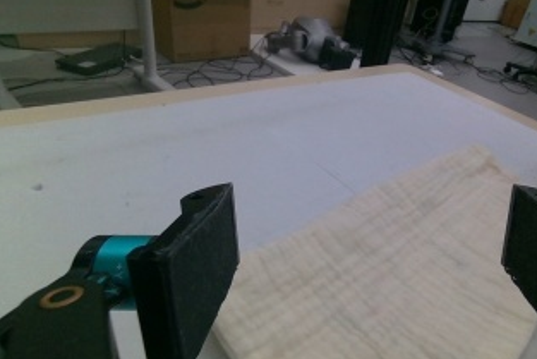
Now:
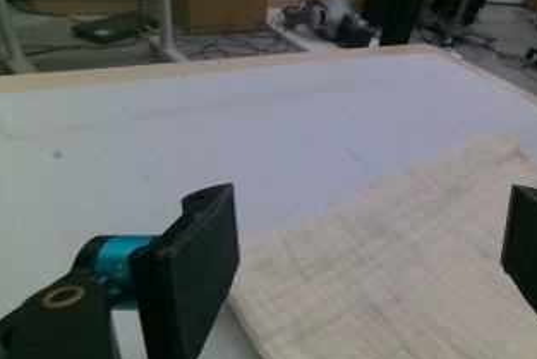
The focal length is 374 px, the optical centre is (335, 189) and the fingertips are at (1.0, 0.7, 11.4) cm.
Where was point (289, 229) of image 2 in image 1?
[266, 248]
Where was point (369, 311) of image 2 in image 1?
[345, 324]
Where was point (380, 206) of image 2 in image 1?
[355, 222]
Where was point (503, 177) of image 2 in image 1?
[476, 189]
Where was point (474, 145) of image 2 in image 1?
[446, 159]
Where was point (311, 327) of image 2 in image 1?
[288, 342]
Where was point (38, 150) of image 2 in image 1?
[19, 184]
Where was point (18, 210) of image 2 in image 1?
out of view
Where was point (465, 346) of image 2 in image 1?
[439, 352]
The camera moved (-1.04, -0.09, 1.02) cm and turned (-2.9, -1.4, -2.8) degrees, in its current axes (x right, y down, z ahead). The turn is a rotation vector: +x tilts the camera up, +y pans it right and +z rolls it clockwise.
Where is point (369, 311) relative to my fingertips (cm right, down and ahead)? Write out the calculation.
Match in image 1: (345, 324)
Lens distortion: small
Without the rotation = (345, 324) rotated by (2.9, 1.4, 2.8) degrees = (348, 304)
Disparity in x = 348 - 369 = -21 px
Pixels from centre = 348 - 335 = 13 px
Depth = (focal length * move right - pixels from centre * move ahead) / disparity = (374 * (-1.04) - 13 * 1.02) / (-21) = (-388.96 - 13.26) / (-21) = -402.22 / (-21) = 19.2 cm
Right of the camera = (x - centre x) * depth / focal length = (369 - 335) * 19.2 / 374 = 1.7 cm
Down from the camera = (y - centre y) * depth / focal length = (311 - 189) * 19.2 / 374 = 6.3 cm
From the fingertips = (right, down, depth) - fingertips = (1.7, 6.3, 19.2) - (1.0, 0.7, 11.4) = (0.7, 5.6, 7.8) cm
Between the fingers? no
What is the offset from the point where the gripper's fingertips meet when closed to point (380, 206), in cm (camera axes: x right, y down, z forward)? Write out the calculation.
Match in image 1: (355, 222)
Lens distortion: small
Without the rotation = (355, 222) rotated by (2.9, 1.4, 2.8) degrees = (363, 204)
Disparity in x = 363 - 380 = -17 px
Pixels from centre = 363 - 335 = 28 px
Depth = (focal length * move right - pixels from centre * move ahead) / disparity = (374 * (-1.04) - 28 * 1.02) / (-17) = (-388.96 - 28.56) / (-17) = -417.52 / (-17) = 24.6 cm
Right of the camera = (x - centre x) * depth / focal length = (380 - 335) * 24.6 / 374 = 3.0 cm
Down from the camera = (y - centre y) * depth / focal length = (206 - 189) * 24.6 / 374 = 1.1 cm
From the fingertips = (right, down, depth) - fingertips = (3.0, 1.1, 24.6) - (1.0, 0.7, 11.4) = (2.0, 0.4, 13.2) cm
Between the fingers? no
